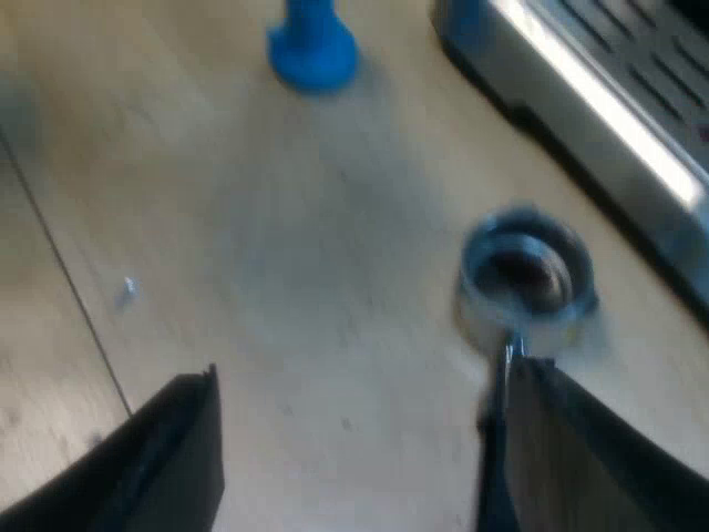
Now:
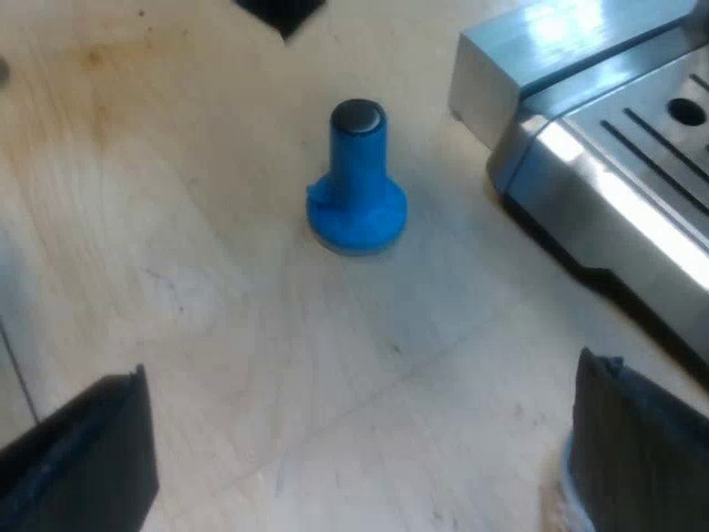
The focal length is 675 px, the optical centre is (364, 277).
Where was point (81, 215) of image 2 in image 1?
[69, 60]
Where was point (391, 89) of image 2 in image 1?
out of view
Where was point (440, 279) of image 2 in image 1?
[385, 113]
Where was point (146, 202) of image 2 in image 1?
[126, 48]
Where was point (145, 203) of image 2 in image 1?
[125, 49]
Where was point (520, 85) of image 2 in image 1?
out of view
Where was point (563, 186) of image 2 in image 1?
[489, 23]
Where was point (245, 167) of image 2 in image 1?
[213, 17]
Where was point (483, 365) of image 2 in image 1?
[418, 182]
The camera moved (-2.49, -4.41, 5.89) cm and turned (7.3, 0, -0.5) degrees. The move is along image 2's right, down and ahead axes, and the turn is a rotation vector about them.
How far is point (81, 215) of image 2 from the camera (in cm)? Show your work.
In image 1: (69, 60)
Lens distortion: small
Corrected for the turn = (69, 60) rotated by (-7.3, 0, 0.5) degrees = (80, 149)
Shift in y = 149 - 215 = -66 px
Pixels from centre = 149 - 277 = -128 px
Depth = (focal length × move down - pixels from centre × move ahead) / shift = (675 × (-4.41) - (-128) × 5.89) / (-66) = (-2976.75 - (-753.92)) / (-66) = -2222.83 / (-66) = 33.7 cm
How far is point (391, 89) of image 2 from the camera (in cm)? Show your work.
In image 1: out of view, so can't triangulate
Depth by eye ≈ 40.9 cm
